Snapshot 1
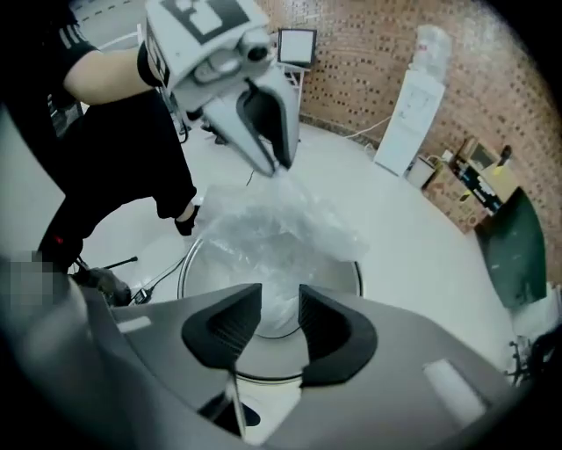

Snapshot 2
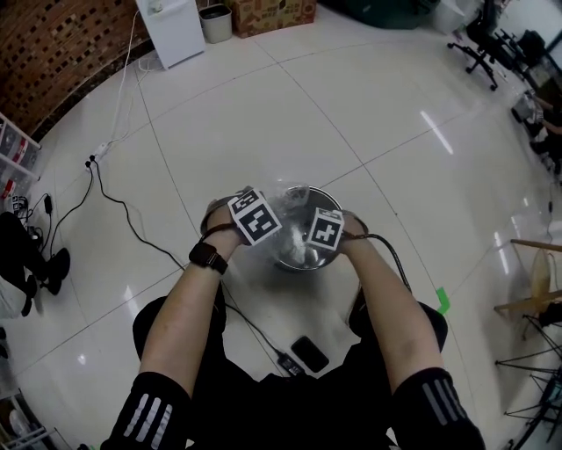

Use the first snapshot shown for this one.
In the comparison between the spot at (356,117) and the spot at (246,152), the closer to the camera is the spot at (246,152).
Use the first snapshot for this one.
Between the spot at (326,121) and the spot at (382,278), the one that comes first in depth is the spot at (382,278).
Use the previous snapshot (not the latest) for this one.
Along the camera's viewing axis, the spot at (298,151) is 103.3 centimetres out.
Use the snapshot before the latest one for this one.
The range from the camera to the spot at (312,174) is 82.5 centimetres.
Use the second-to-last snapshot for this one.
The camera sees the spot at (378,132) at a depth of 110.0 centimetres.
